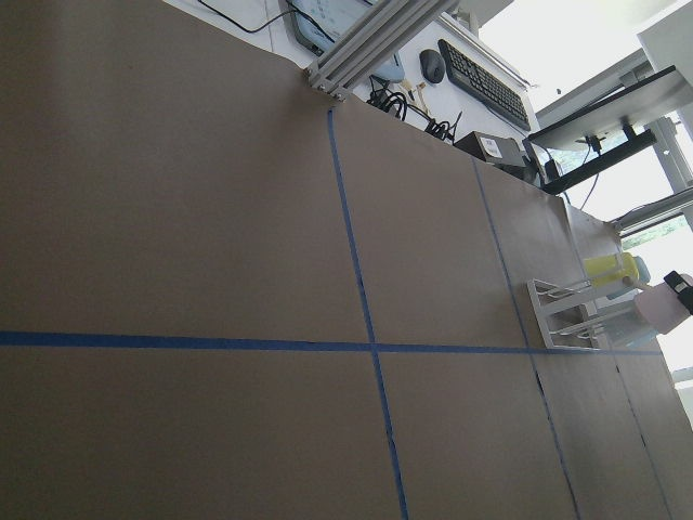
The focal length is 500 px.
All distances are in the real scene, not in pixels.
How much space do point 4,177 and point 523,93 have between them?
1.730 m

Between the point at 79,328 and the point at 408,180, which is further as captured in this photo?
the point at 408,180

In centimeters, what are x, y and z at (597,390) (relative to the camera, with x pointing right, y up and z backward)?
(49.8, -25.4, -100.0)

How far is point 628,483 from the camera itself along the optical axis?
0.938 m

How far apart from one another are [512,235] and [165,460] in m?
0.803

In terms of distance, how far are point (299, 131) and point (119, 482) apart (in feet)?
1.488

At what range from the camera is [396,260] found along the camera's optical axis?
2.290ft

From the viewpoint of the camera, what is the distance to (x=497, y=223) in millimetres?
975

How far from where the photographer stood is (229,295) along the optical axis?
1.595 feet

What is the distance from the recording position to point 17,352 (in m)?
0.346

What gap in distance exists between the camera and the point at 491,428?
0.699 m

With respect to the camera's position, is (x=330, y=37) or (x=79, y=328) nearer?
(x=79, y=328)

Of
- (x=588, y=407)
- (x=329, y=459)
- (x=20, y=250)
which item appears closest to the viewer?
(x=20, y=250)

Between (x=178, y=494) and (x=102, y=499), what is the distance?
2.19 inches

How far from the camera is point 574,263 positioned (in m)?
1.189

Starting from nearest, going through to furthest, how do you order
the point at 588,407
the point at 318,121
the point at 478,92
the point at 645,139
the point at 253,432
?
1. the point at 253,432
2. the point at 318,121
3. the point at 588,407
4. the point at 645,139
5. the point at 478,92

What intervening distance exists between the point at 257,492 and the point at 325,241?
0.956 ft

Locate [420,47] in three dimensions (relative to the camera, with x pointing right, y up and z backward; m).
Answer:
(0.191, 0.560, -1.306)

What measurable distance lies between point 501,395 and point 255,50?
597mm

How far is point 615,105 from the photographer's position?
3.626ft

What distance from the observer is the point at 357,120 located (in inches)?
30.08

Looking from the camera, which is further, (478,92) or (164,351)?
(478,92)

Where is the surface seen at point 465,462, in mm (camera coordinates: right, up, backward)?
(149, -251, -634)
